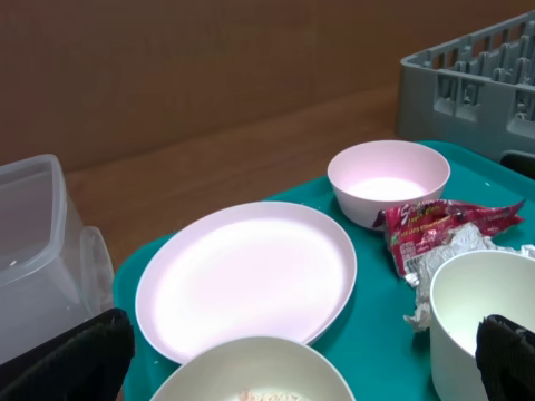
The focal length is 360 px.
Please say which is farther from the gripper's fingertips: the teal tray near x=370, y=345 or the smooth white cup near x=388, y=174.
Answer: the smooth white cup
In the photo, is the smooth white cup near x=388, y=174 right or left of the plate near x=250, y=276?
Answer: right
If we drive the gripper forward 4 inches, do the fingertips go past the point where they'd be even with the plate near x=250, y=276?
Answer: no
